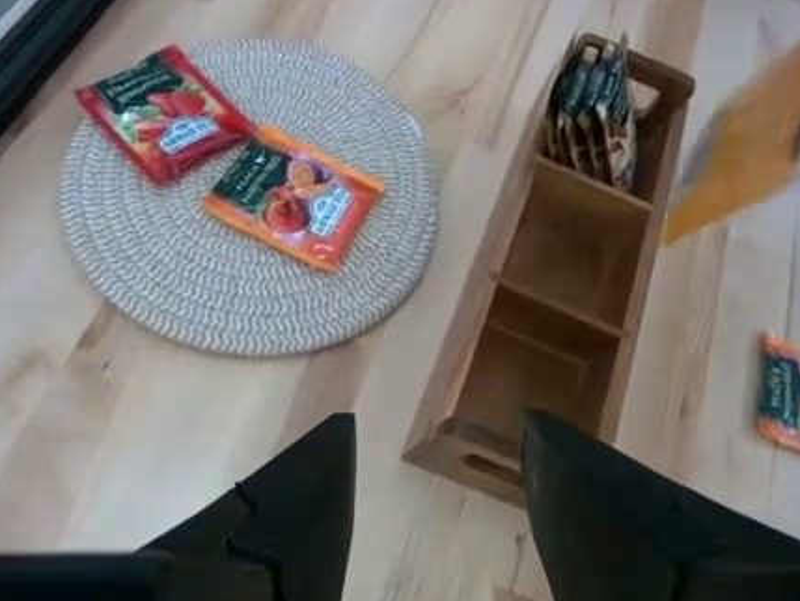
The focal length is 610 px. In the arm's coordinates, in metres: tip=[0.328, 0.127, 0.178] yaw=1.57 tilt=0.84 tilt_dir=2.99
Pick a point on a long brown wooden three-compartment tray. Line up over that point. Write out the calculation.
Long brown wooden three-compartment tray: pixel (539, 357)
Where the gripper would land: (348, 566)
Offset right in the picture ≈ 0.095 m
Offset up in the picture ≈ 0.101 m
Picture right, in the arm's axes = (cos(yaw), sin(yaw)) = (cos(1.57), sin(1.57)) = (0.001, 1.000)
Picture up, in the arm's axes = (-sin(yaw), cos(yaw)) = (-1.000, 0.001)
Move = offset right × picture right + offset up × picture up = 0.095 × (0.001, 1.000) + 0.101 × (-1.000, 0.001) = (-0.101, 0.095) m
Goal = tip + move = (0.328, 0.127) + (-0.101, 0.095) = (0.227, 0.222) m
Distance to move = √((-0.101)² + 0.095²) = 0.139 m
Lined up before the move (within 0.02 m)? 0.139 ≥ 0.02, so no
